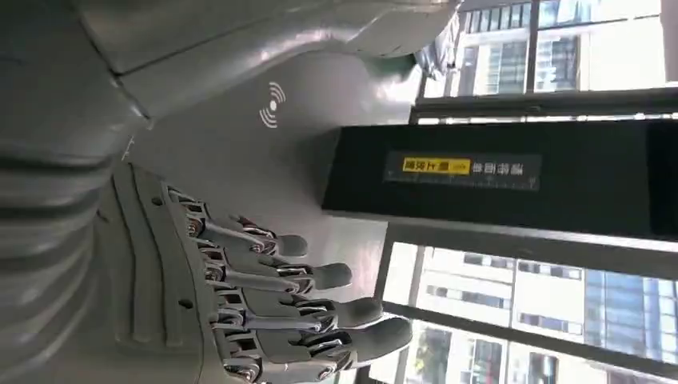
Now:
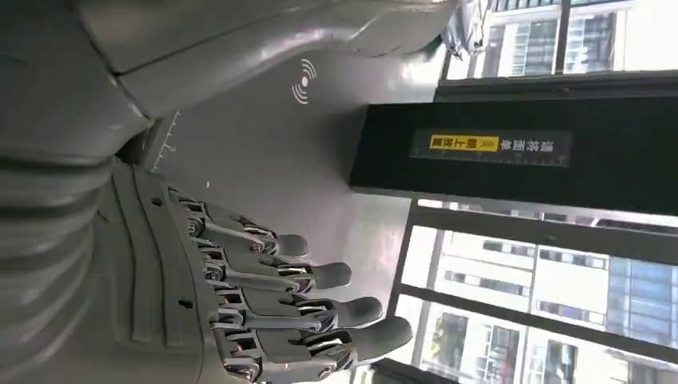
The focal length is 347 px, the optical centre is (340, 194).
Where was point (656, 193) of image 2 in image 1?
[620, 215]
